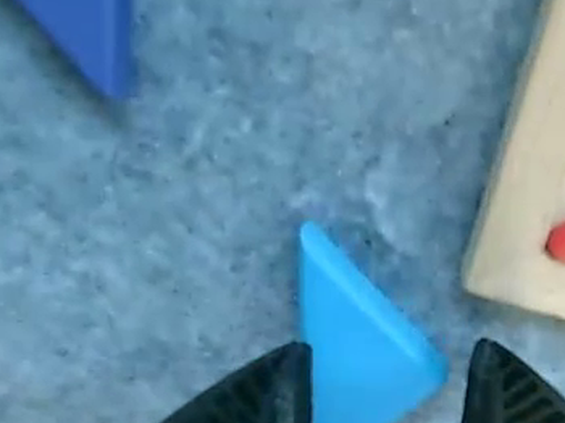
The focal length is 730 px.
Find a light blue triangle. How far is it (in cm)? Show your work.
Pixel: (380, 368)
Endpoints: (313, 353), (436, 351)
Apparent size = sqrt((436 - 313)^2 + (353 - 351)^2) = 123 px
True size ≈ 2.1 cm
Depth = focal length * true size / apparent size = 730 * 2.1 / 123 = 12.5 cm
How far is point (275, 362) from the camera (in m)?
0.12
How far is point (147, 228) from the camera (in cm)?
12.1
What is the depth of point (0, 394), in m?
0.13
